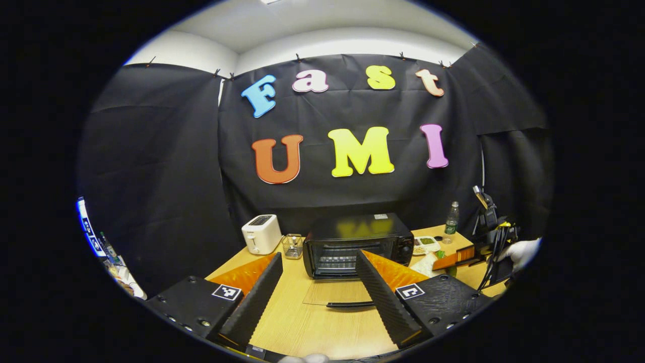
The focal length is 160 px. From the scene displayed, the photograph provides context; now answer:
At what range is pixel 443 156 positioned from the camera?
69.1 cm

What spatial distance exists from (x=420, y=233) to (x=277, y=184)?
78.9cm

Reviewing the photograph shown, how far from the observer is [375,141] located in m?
0.773

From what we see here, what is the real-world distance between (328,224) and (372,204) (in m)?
0.345

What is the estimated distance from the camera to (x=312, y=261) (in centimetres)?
43.3

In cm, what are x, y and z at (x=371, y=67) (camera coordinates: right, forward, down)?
(32.9, 72.4, -85.4)

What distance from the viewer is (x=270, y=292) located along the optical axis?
0.307 feet

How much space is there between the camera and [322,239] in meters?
0.418

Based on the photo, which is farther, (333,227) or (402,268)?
(333,227)

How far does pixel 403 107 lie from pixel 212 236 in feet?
4.500

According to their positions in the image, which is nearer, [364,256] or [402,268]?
[402,268]

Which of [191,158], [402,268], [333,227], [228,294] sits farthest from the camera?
[191,158]

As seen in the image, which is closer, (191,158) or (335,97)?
(191,158)

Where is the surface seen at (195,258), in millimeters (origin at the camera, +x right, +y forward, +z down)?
(-673, 583, 451)

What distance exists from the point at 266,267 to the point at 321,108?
2.927 ft

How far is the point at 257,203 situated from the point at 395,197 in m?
0.759

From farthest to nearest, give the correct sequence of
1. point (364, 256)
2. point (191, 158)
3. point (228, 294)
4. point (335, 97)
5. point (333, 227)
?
point (335, 97)
point (191, 158)
point (333, 227)
point (364, 256)
point (228, 294)

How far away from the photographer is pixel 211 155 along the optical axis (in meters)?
0.783

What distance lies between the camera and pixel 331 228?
0.492m

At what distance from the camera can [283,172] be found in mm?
844

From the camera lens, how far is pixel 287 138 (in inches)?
32.63

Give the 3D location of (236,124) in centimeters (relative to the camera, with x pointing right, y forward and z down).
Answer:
(-52.4, 84.4, -43.5)

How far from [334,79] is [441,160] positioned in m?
0.814
